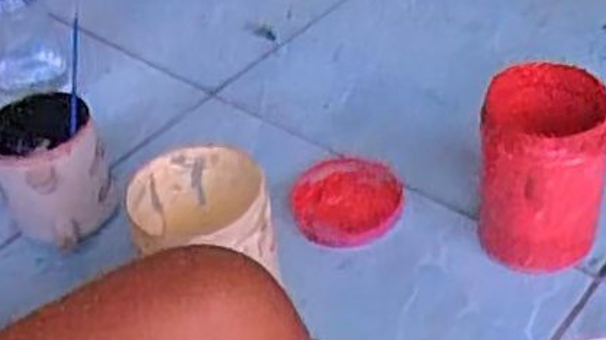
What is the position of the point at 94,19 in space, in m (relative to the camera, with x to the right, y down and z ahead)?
(-0.224, -0.163, 0.978)

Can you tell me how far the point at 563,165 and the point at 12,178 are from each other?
40.3 cm

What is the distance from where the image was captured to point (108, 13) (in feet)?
3.230

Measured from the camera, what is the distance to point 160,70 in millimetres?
898

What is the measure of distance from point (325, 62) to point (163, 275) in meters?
0.482

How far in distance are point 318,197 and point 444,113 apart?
0.455ft

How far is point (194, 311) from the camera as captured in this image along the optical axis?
39.1 cm

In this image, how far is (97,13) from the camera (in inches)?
38.86

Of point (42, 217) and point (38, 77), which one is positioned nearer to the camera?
point (42, 217)

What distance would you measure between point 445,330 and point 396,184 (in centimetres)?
13.7

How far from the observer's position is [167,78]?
89.4 centimetres

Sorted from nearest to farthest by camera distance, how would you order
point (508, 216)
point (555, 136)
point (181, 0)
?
point (555, 136) → point (508, 216) → point (181, 0)

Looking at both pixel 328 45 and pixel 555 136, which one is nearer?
pixel 555 136

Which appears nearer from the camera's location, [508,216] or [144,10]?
[508,216]

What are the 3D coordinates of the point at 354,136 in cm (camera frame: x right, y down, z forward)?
(4.6, -2.9, 79.2)

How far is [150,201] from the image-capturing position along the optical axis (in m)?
0.589

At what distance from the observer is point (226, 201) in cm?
62.0

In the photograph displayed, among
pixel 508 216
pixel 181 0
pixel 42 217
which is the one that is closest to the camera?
pixel 508 216

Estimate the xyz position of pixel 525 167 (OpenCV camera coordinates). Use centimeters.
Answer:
(14.3, -0.2, 57.2)

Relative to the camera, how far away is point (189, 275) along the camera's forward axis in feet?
1.342

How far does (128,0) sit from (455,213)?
0.490 m

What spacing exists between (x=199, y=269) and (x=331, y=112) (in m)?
0.398

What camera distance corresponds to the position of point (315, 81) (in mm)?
835
